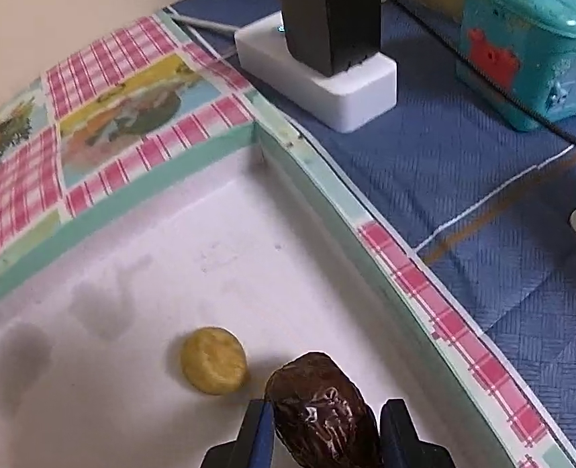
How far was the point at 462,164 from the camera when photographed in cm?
20.1

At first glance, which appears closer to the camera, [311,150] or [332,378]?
[332,378]

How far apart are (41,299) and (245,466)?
17.2cm

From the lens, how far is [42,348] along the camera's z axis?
17.8 centimetres

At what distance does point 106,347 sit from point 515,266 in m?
0.191

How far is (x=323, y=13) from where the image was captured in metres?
0.183

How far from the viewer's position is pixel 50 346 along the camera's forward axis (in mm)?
178

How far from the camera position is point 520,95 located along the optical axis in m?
0.199

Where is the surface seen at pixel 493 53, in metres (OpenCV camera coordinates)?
(0.113, -0.109, 0.200)

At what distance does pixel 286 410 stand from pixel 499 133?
194mm

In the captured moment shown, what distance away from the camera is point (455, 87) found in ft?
0.786

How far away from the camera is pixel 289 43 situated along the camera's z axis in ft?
0.739

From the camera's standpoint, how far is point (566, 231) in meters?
0.170

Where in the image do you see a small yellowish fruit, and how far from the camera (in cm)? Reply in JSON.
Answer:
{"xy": [214, 360], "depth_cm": 14.0}

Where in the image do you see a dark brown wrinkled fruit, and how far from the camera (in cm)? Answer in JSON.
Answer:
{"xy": [331, 439], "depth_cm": 10.2}

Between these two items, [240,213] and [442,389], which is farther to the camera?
[240,213]

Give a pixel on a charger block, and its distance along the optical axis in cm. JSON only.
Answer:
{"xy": [325, 60], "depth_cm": 20.9}

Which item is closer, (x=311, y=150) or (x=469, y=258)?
(x=469, y=258)

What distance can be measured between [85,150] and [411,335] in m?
0.233

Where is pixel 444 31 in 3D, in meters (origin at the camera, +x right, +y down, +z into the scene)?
(0.120, -0.169, 0.289)
